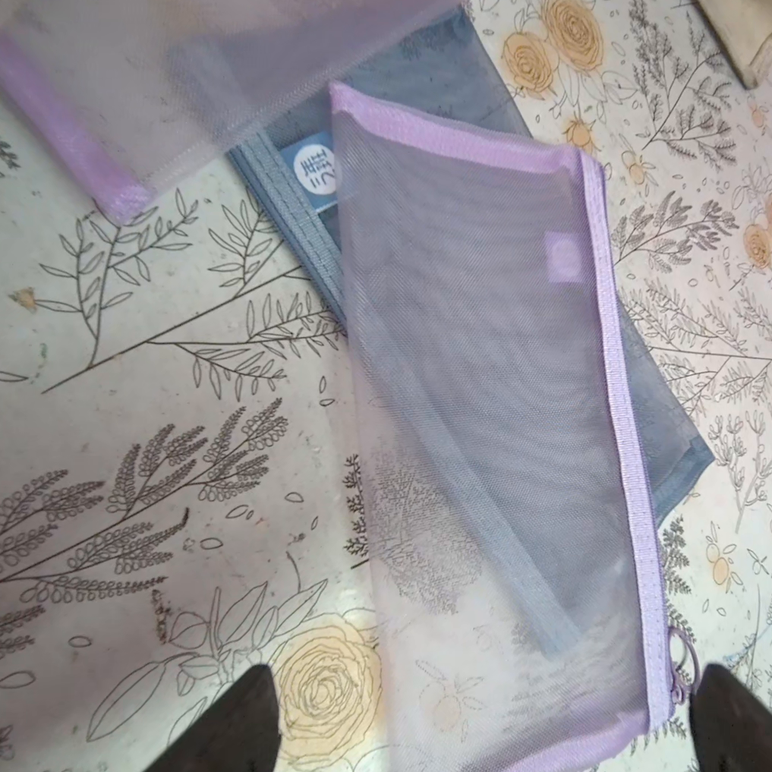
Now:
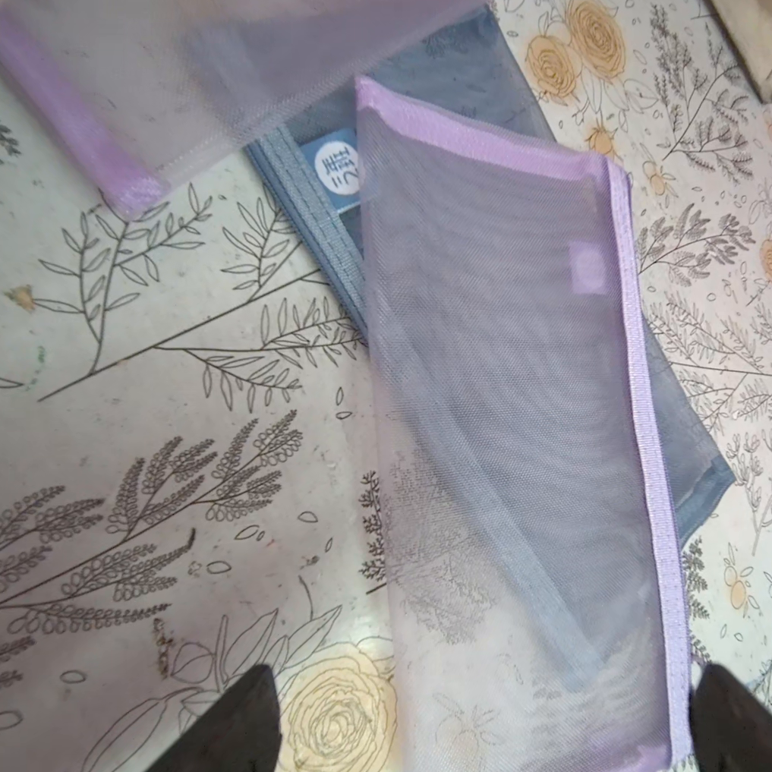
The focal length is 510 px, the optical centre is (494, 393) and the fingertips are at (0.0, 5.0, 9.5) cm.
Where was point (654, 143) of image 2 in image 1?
[633, 133]
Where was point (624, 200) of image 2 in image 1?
[598, 190]
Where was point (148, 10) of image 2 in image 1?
[134, 27]
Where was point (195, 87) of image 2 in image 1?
[179, 98]
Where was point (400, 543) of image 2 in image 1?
[383, 521]
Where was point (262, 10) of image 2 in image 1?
[242, 22]
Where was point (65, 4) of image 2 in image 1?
[57, 26]
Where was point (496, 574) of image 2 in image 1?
[477, 550]
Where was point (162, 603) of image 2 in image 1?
[159, 576]
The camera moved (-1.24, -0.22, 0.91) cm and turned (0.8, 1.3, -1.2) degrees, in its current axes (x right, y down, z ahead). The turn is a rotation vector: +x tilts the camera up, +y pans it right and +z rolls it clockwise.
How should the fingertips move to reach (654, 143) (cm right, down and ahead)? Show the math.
In image 1: (633, 133)
Lens distortion: small
With the camera's turn undone = (633, 133) rotated by (-0.8, -1.3, 1.2) degrees = (625, 146)
Shift in x = 625 - 654 = -29 px
Pixels from centre = 625 - 494 = 131 px
Depth = (focal length · move right - pixels from centre · move ahead) / shift = (510 · (-1.24) - 131 · 0.91) / (-29) = (-632.4 - 119.21) / (-29) = -751.61 / (-29) = 25.9 cm
Right of the camera ≈ 8.2 cm
Down from the camera ≈ -11.9 cm
Offset = (right, down, depth) - fingertips = (8.2, -11.9, 25.9) - (0.0, 5.0, 9.5) = (8.2, -16.9, 16.4) cm
Between the fingers? no
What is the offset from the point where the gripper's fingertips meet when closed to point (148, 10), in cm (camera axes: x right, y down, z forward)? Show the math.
In image 1: (134, 27)
Lens distortion: small
With the camera's turn undone = (134, 27) rotated by (-0.8, -1.3, 1.2) degrees = (128, 24)
Shift in x = 128 - 148 = -20 px
Pixels from centre = 128 - 494 = -366 px
Depth = (focal length · move right - pixels from centre · move ahead) / shift = (510 · (-1.24) - (-366) · 0.91) / (-20) = (-632.4 - (-333.06)) / (-20) = -299.34 / (-20) = 15.0 cm
Right of the camera ≈ -10.2 cm
Down from the camera ≈ -10.6 cm
Offset = (right, down, depth) - fingertips = (-10.2, -10.6, 15.0) - (0.0, 5.0, 9.5) = (-10.2, -15.6, 5.5) cm
Between the fingers? no
